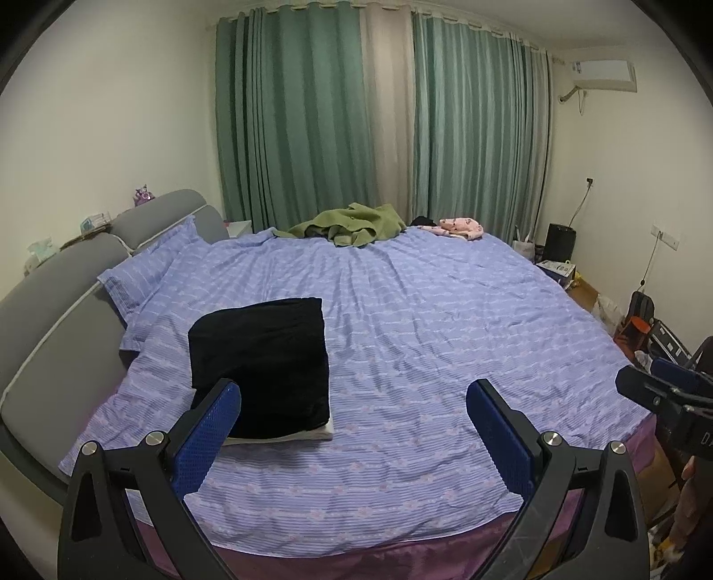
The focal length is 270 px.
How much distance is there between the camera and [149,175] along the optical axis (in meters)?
1.211

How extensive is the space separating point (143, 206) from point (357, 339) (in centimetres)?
126.8

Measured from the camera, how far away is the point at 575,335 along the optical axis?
2.560 feet

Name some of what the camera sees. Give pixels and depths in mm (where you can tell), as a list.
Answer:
- pink garment [459, 228]: 1693 mm
- grey headboard [54, 286]
- pillow [147, 268]: 862 mm
- crumpled green garment [352, 225]: 1510 mm
- black bin [559, 243]: 2220 mm

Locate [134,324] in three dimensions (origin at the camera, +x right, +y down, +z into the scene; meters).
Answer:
(-0.724, 0.069, 0.689)

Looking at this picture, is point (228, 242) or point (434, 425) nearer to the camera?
point (434, 425)

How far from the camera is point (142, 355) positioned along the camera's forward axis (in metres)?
0.611

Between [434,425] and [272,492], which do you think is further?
[434,425]

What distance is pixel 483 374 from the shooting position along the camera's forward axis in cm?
66.5

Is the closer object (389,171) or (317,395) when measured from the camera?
(317,395)

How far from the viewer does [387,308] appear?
3.021ft

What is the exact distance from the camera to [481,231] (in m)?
1.624

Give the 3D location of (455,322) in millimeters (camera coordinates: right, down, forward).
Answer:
(334, 63, 856)

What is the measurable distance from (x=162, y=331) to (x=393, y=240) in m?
1.250

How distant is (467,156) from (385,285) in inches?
77.04

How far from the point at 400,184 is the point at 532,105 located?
1.815 meters

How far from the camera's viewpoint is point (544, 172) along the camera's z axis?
7.128ft

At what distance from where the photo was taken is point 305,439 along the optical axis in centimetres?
53.3
